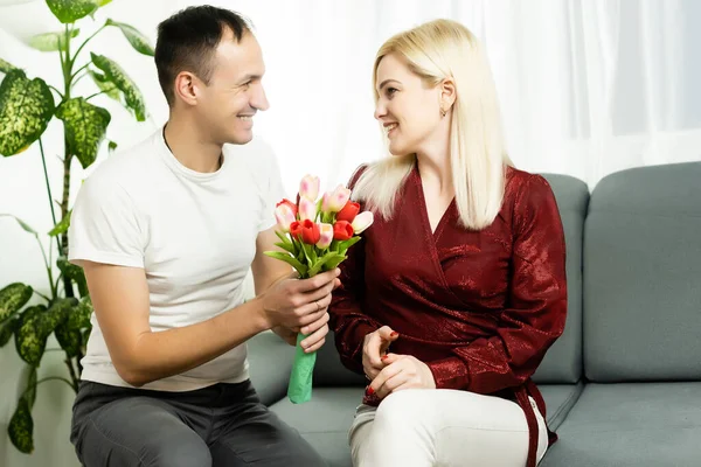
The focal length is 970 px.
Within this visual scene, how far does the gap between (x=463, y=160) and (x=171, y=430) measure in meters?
0.85

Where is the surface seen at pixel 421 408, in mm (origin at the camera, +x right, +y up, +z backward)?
(137, -338, -1874)

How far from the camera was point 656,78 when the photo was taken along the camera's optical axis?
117 inches

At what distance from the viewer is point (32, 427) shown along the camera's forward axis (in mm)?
3016

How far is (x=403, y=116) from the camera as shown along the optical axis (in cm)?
215

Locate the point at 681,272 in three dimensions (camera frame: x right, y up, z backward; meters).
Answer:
(0.90, -0.11, -2.62)

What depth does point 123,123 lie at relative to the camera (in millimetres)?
3609

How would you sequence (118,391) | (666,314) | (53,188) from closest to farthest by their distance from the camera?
1. (118,391)
2. (666,314)
3. (53,188)

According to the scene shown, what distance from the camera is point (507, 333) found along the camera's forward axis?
6.77 ft

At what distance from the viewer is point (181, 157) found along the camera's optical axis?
2.10 m

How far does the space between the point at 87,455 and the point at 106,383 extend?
155 mm

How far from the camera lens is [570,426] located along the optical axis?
2.32 meters

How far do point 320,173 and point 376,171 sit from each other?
1103mm

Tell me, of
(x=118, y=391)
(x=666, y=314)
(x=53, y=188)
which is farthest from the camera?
(x=53, y=188)

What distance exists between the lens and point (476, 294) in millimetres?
2119

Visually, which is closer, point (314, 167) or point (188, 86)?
point (188, 86)

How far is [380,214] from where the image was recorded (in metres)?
2.22

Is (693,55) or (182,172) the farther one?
(693,55)

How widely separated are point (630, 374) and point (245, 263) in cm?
116

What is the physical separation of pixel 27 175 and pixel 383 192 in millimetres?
1544

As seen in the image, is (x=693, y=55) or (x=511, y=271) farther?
(x=693, y=55)

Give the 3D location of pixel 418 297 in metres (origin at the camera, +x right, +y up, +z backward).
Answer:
(0.15, -0.14, -2.14)

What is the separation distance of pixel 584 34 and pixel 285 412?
4.87ft
